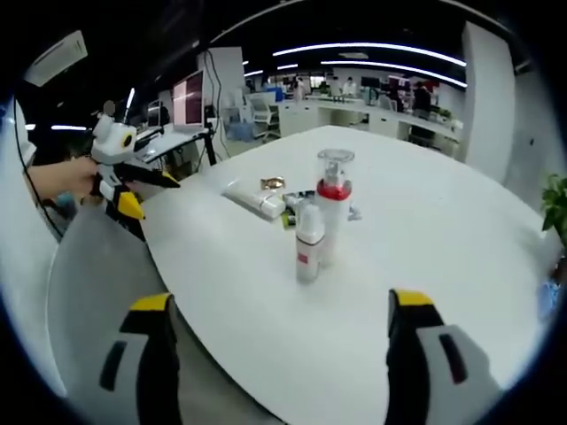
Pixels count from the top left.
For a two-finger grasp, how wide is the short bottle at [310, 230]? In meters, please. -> Just about 0.030 meters.
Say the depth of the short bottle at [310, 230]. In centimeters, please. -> Roughly 19.7 centimeters.
